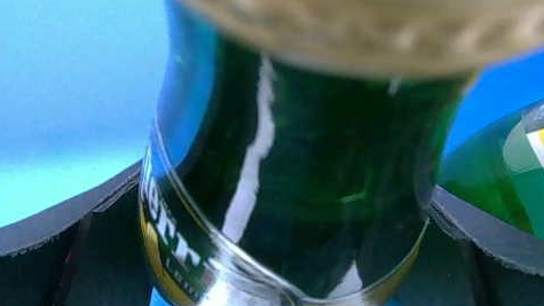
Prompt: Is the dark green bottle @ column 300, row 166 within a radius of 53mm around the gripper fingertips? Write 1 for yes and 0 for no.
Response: 0

